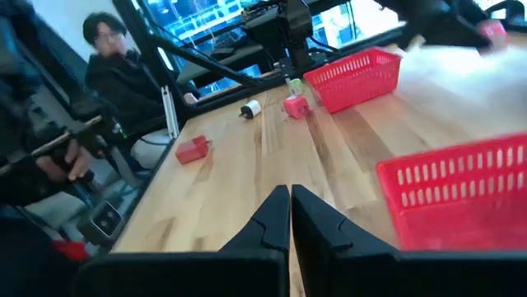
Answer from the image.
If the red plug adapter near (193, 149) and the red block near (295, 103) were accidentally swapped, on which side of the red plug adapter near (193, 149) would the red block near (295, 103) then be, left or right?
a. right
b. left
b.
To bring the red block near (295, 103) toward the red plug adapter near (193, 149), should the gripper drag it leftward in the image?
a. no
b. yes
b.
